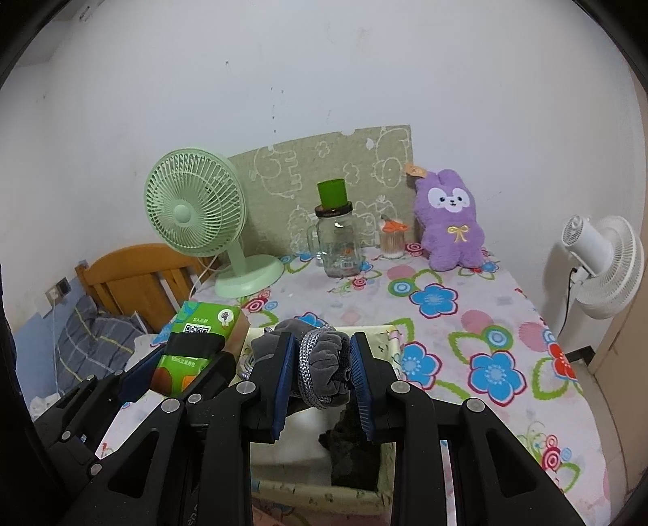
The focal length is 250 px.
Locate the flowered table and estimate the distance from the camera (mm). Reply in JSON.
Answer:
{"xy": [466, 324], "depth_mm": 313}

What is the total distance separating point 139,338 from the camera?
60.6 centimetres

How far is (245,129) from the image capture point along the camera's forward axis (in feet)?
1.62

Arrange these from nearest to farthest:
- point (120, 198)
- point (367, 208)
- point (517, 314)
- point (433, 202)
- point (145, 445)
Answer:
point (145, 445) < point (517, 314) < point (433, 202) < point (367, 208) < point (120, 198)

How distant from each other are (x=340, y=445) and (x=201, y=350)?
135 millimetres

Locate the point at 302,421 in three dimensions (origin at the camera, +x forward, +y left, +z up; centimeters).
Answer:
(20.9, 1.9, -13.7)

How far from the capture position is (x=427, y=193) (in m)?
0.45

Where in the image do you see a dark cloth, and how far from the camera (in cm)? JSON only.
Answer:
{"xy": [350, 453], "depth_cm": 15.8}

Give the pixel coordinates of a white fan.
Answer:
[604,267]

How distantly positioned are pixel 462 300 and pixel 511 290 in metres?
0.11

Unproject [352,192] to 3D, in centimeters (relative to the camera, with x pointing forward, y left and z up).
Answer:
(54.6, -6.8, 19.4)

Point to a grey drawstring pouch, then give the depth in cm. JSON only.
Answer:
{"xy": [324, 364], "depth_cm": 11.0}

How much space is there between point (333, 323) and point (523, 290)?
0.64 metres

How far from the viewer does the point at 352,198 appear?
1.819ft

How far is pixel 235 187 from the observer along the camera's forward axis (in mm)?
377

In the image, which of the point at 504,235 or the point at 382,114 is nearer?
the point at 382,114

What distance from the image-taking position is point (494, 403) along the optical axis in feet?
0.65

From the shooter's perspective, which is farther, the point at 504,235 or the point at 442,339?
the point at 504,235

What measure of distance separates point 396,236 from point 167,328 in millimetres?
519

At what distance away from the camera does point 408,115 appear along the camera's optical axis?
434mm

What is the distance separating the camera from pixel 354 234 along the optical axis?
459 millimetres
